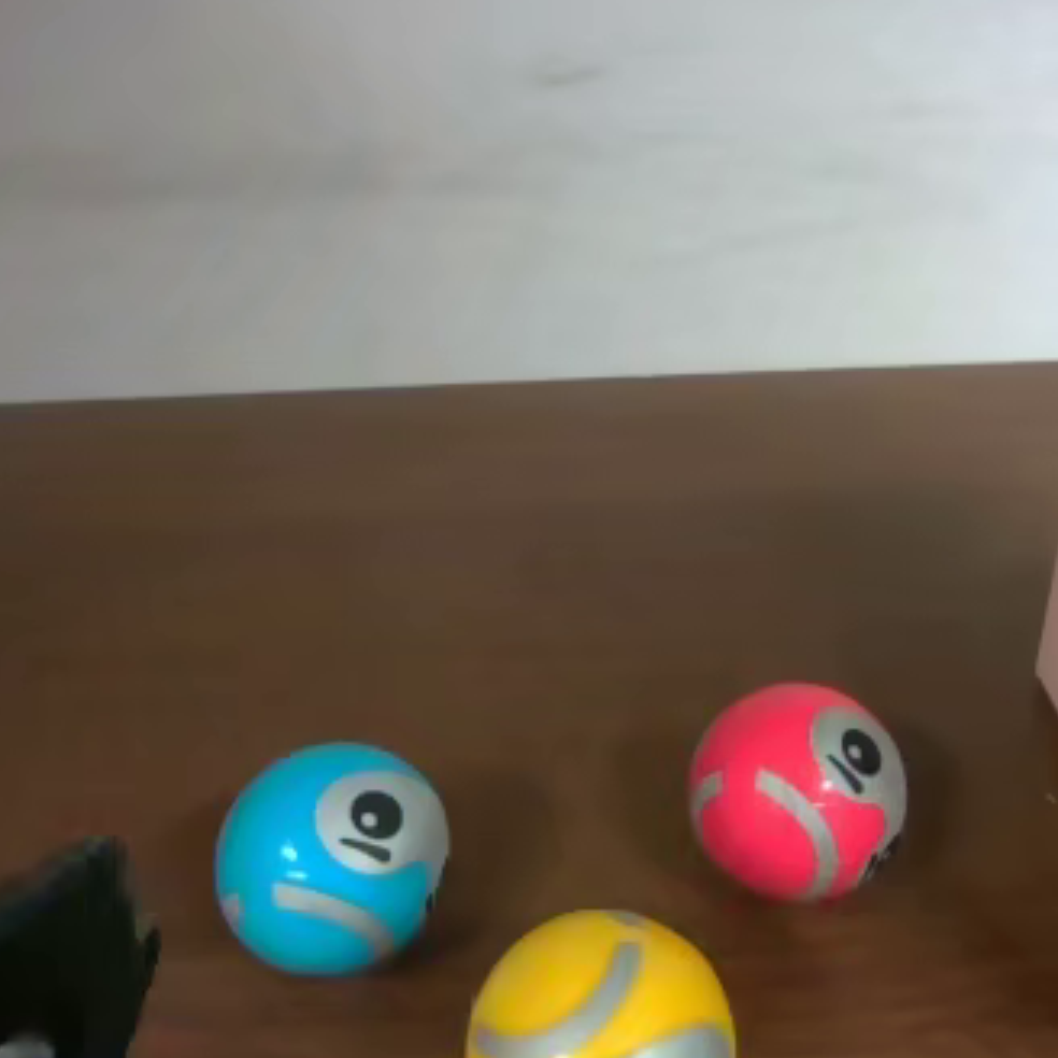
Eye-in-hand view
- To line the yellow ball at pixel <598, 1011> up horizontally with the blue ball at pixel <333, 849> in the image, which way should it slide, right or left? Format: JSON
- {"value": "left"}
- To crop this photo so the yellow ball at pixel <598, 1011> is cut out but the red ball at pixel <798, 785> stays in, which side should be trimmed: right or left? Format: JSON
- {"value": "left"}
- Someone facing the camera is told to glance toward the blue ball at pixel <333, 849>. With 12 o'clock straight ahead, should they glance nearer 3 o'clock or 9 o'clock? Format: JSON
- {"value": "3 o'clock"}
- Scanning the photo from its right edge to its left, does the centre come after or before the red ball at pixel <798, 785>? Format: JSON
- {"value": "after"}
